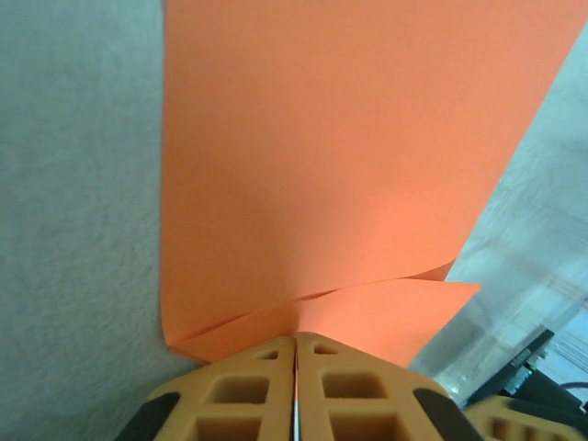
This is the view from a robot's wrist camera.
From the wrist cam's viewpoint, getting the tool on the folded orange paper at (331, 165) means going up.
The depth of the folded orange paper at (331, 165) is seventy-one millimetres.
